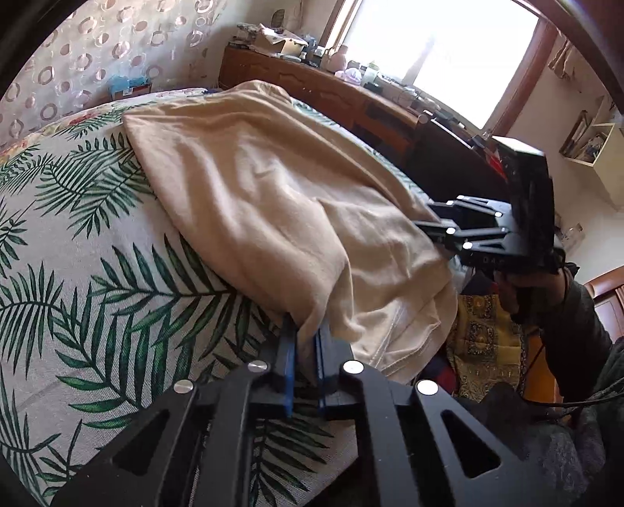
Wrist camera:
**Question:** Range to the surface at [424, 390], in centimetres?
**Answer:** 6.5 centimetres

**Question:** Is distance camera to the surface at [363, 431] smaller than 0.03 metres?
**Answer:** no

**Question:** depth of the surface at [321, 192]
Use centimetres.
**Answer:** 20.0 centimetres

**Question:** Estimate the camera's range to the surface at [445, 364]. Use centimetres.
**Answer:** 39.5 centimetres

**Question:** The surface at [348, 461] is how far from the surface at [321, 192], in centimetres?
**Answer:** 19.8 centimetres

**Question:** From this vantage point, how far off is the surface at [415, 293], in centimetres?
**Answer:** 17.6 centimetres

